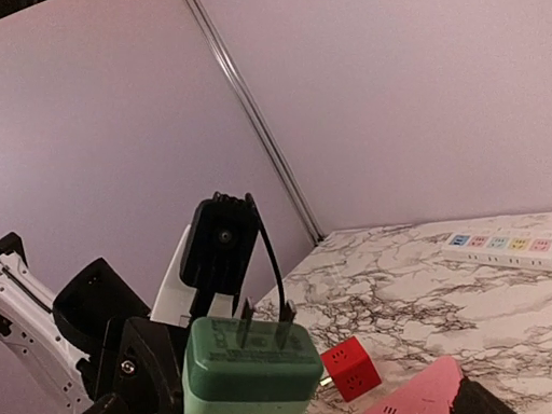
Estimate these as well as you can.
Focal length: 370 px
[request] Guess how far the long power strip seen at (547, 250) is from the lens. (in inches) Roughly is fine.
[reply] That's 19 in.
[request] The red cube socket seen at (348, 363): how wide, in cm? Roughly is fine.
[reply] Best guess: 6 cm.
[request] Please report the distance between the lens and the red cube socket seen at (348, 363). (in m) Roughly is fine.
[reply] About 0.47 m from the camera.
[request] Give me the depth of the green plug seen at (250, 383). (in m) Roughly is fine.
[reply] Its depth is about 0.10 m.
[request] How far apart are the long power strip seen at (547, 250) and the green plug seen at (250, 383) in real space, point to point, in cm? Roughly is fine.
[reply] Around 56 cm, point to point.
